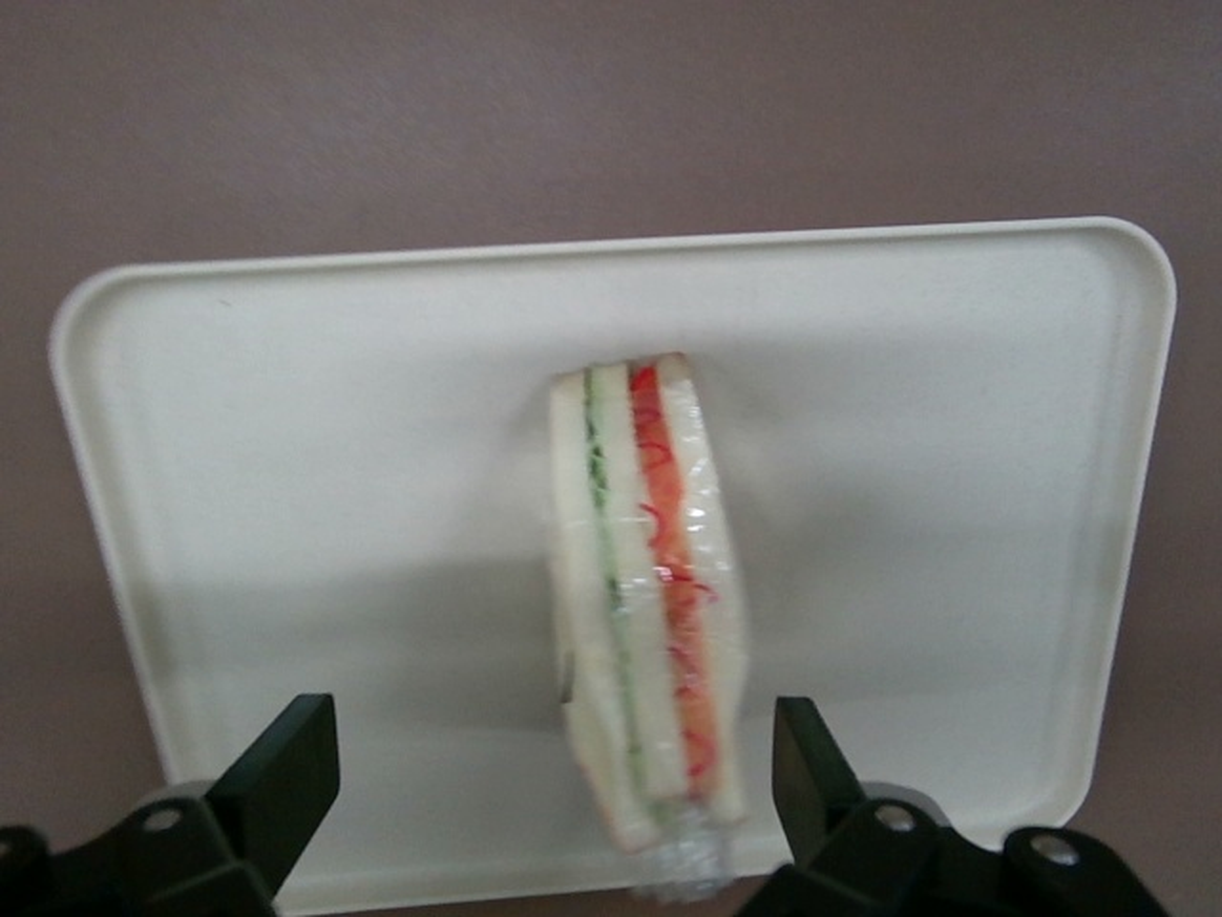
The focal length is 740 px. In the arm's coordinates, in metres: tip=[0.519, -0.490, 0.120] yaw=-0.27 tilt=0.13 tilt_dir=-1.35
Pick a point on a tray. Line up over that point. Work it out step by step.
Tray: pixel (287, 497)
Spot straight below the gripper: (562, 614)
Error right in the image ≈ -0.098 m
Error up in the image ≈ 0.013 m
Image right, in the arm's axes = (cos(yaw), sin(yaw)) = (cos(-0.27), sin(-0.27)) = (0.964, -0.267)
Image up, in the arm's axes = (-sin(yaw), cos(yaw)) = (0.267, 0.964)
Move = error right × image right + error up × image up = -0.098 × (0.964, -0.267) + 0.013 × (0.267, 0.964) = (-0.091, 0.039) m
Target = tip + move = (0.519, -0.490) + (-0.091, 0.039) = (0.428, -0.451) m
Length of the move = √((-0.091)² + 0.039²) = 0.099 m
Lined up already (within 0.02 m)? 0.099 ≥ 0.02, so no
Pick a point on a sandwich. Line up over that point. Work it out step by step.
Sandwich: pixel (644, 608)
Spot straight below the gripper: (562, 614)
Error right in the image ≈ 0.022 m
Error up in the image ≈ 0.003 m
Image right, in the arm's axes = (cos(yaw), sin(yaw)) = (cos(-0.27), sin(-0.27)) = (0.964, -0.267)
Image up, in the arm's axes = (-sin(yaw), cos(yaw)) = (0.267, 0.964)
Move = error right × image right + error up × image up = 0.022 × (0.964, -0.267) + 0.003 × (0.267, 0.964) = (0.022, -0.003) m
Target = tip + move = (0.519, -0.490) + (0.022, -0.003) = (0.541, -0.493) m
Length of the move = √(0.022² + (-0.003)²) = 0.022 m
Lined up already (within 0.02 m)? 0.022 ≥ 0.02, so no
